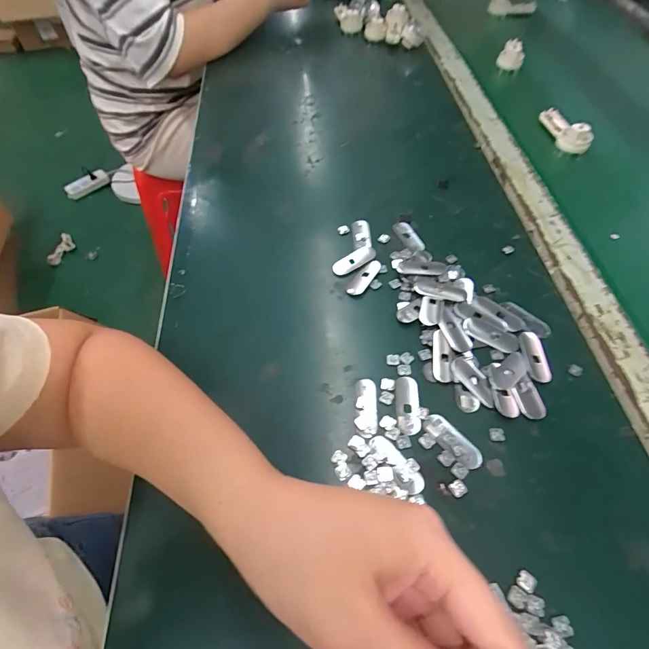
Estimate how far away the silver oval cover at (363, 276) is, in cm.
39.4
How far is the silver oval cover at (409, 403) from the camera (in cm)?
31.7
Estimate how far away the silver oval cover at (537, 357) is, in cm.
33.9
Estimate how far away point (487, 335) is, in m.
0.35
